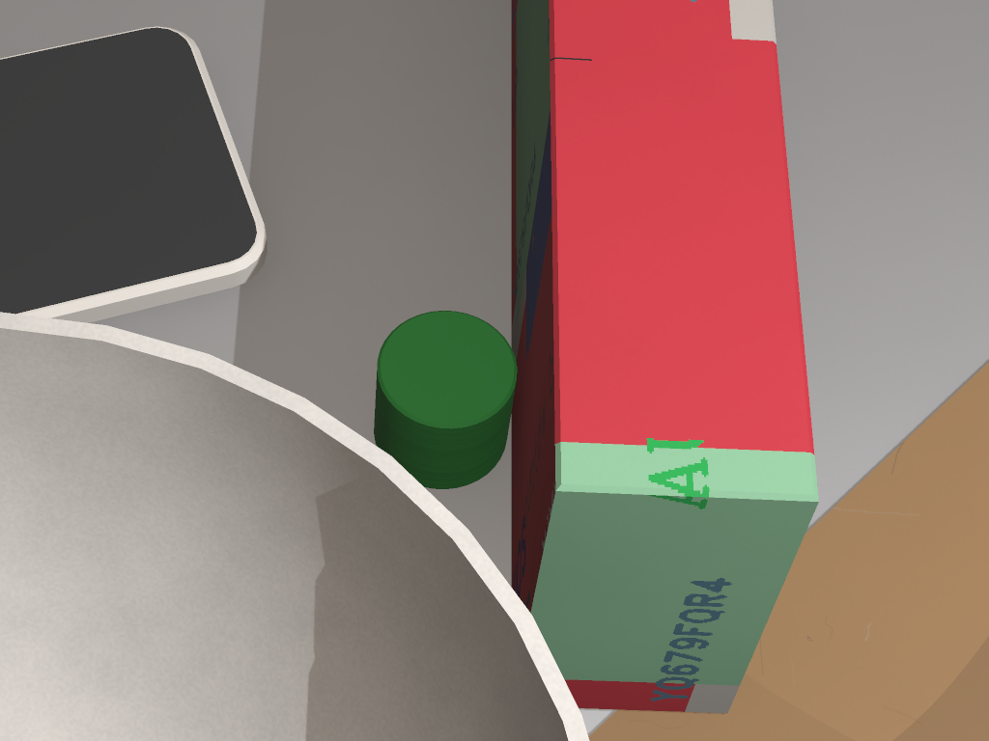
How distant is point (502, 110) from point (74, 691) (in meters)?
0.171

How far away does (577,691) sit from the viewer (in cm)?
37.6

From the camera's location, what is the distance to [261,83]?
46.1 centimetres

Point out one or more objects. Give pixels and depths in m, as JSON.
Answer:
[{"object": "cylinder", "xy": [444, 397], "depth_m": 0.390}]

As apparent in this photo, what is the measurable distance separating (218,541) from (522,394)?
7.0 cm

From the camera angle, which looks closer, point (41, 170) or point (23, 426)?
point (23, 426)

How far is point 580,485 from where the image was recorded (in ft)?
1.026

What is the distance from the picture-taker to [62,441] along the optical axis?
1.122 ft

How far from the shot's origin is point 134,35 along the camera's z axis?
45.5 cm

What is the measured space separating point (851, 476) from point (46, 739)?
0.548 feet

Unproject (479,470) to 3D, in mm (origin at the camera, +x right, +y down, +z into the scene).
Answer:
(-3, 20, 405)

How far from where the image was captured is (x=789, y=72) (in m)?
0.474

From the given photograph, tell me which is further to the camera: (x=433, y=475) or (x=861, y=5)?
(x=861, y=5)

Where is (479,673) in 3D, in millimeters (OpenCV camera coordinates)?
(-2, 47, 319)

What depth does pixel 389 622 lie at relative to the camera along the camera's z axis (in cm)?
33.3

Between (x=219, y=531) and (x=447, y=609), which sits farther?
(x=219, y=531)

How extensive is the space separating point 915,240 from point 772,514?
0.491 feet

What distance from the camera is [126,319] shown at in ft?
1.390
